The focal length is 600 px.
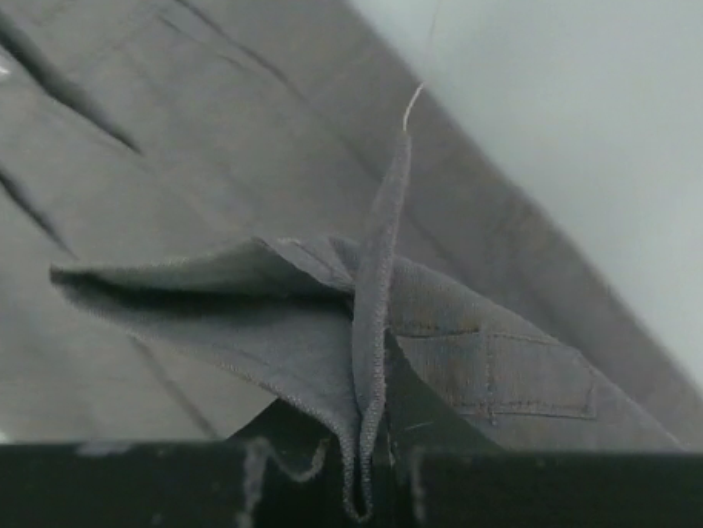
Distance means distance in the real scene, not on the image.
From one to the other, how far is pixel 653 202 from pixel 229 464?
351 mm

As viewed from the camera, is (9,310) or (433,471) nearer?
(433,471)

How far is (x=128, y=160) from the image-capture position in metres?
0.278

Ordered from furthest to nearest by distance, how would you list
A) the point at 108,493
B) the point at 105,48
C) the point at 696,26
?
the point at 696,26
the point at 105,48
the point at 108,493

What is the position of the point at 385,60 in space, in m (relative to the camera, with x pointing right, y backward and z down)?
(0.017, -0.296, -0.100)

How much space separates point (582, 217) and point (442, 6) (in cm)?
13.4

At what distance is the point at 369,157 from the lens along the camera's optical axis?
297 mm

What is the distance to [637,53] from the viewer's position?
32.5 cm

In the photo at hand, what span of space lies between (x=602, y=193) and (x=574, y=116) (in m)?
0.045

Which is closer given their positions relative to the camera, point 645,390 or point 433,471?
point 433,471

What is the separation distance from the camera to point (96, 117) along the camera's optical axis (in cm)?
27.3

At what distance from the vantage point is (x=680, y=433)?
342mm

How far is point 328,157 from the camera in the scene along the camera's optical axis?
0.293m

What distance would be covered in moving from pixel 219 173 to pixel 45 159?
0.076 metres

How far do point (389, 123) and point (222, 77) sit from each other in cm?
8.2

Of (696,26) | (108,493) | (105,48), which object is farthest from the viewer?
(696,26)

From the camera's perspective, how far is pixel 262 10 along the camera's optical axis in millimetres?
281

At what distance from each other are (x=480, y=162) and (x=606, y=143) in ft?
0.252

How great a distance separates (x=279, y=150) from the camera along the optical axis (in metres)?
0.288

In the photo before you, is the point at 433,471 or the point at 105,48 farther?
the point at 105,48

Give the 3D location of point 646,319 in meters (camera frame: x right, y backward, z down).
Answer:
(0.168, -0.338, 0.031)

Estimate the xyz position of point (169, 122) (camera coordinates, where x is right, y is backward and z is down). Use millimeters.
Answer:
(-82, -279, -65)

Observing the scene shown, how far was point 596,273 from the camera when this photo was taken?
32.8cm
